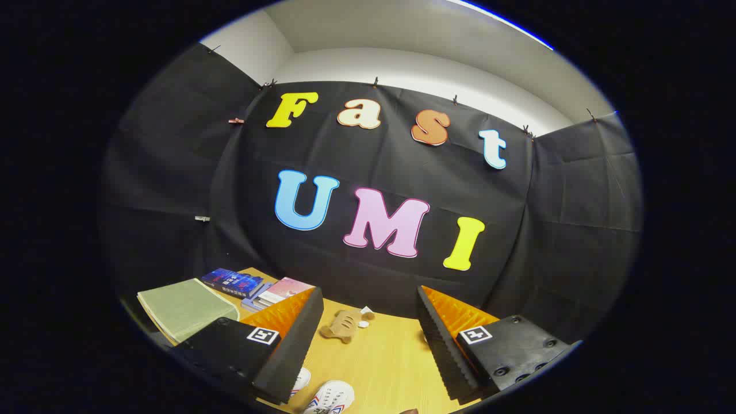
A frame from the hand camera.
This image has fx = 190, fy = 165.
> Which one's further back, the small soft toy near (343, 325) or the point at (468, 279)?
the point at (468, 279)
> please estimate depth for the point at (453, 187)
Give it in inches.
around 32.7 inches
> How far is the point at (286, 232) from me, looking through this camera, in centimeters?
around 92.0 centimeters
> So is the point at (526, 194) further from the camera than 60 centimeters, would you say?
yep
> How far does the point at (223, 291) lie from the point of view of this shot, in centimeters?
around 53.1 centimeters
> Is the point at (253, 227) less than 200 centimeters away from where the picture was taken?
yep
